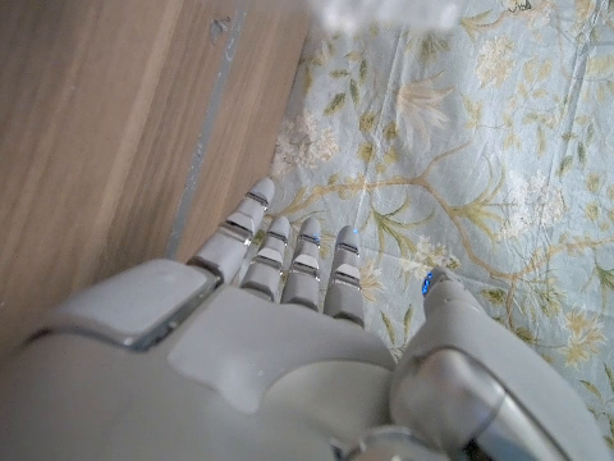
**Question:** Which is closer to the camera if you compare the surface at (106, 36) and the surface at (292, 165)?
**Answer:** The surface at (106, 36)

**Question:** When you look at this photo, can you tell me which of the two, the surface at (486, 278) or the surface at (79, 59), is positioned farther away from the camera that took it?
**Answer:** The surface at (486, 278)

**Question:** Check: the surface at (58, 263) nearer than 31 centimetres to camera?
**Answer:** Yes

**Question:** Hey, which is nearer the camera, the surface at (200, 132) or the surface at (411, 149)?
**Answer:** The surface at (200, 132)

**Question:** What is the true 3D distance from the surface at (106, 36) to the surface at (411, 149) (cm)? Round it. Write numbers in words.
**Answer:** Forty-five centimetres

